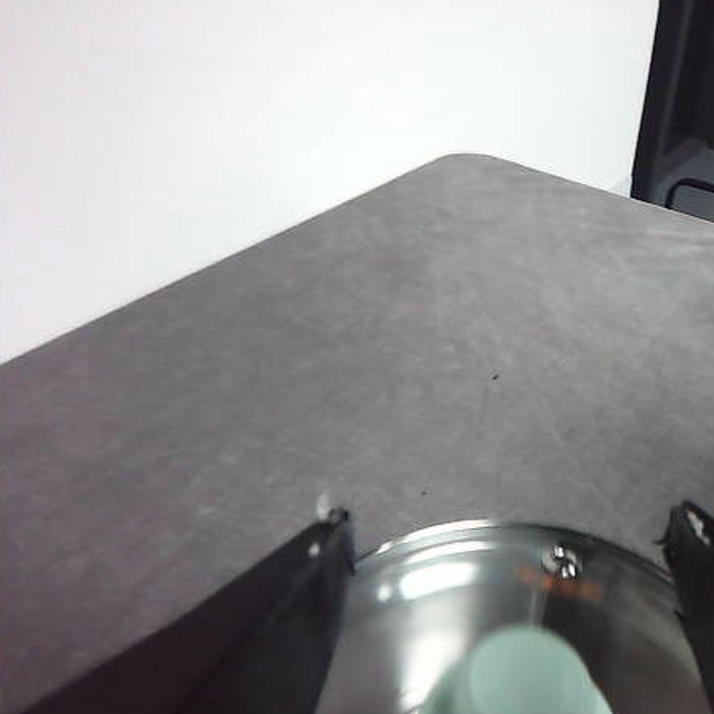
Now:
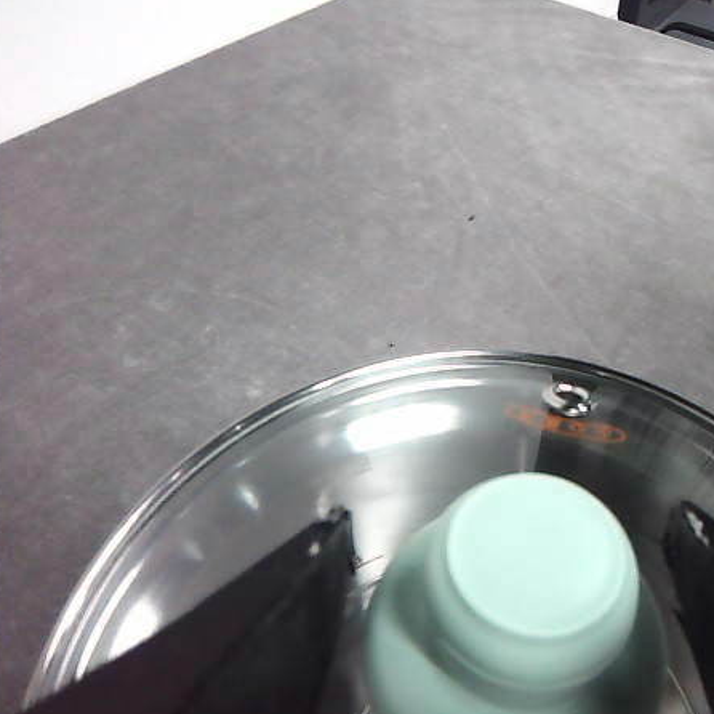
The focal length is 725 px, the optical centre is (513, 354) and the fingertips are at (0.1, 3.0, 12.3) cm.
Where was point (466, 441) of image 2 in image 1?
[485, 592]
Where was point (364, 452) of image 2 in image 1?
[410, 599]
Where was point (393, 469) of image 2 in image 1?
[427, 616]
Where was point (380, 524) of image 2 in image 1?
[420, 659]
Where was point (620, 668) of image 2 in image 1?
out of view
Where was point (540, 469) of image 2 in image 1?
[543, 615]
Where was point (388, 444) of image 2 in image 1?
[428, 593]
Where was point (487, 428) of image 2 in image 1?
[501, 582]
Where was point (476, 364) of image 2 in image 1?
[493, 532]
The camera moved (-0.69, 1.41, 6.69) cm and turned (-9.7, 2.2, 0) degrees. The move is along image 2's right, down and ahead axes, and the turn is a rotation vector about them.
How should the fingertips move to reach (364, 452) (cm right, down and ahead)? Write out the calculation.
Match in image 1: (410, 599)
Lens distortion: small, but the parallax is too slight for a reliable depth
Depth by eye: about 17.6 cm
Right of the camera = (x - centre x) * depth / focal length = (364 - 513) * 17.6 / 725 = -3.6 cm
Down from the camera = (y - centre y) * depth / focal length = (452 - 354) * 17.6 / 725 = 2.4 cm
From the fingertips = (right, down, depth) - fingertips = (-3.6, 2.4, 17.6) - (0.1, 3.0, 12.3) = (-3.7, -0.6, 5.3) cm
Would the fingertips close on that exact spot? no
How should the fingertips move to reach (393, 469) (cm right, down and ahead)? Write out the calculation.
Match in image 1: (427, 616)
Lens distortion: small, but the parallax is too slight for a reliable depth
Depth by eye: about 17.9 cm
Right of the camera = (x - centre x) * depth / focal length = (393 - 513) * 17.9 / 725 = -3.0 cm
Down from the camera = (y - centre y) * depth / focal length = (469 - 354) * 17.9 / 725 = 2.8 cm
From the fingertips = (right, down, depth) - fingertips = (-3.0, 2.8, 17.9) - (0.1, 3.0, 12.3) = (-3.1, -0.2, 5.6) cm
Would the fingertips close on that exact spot? no
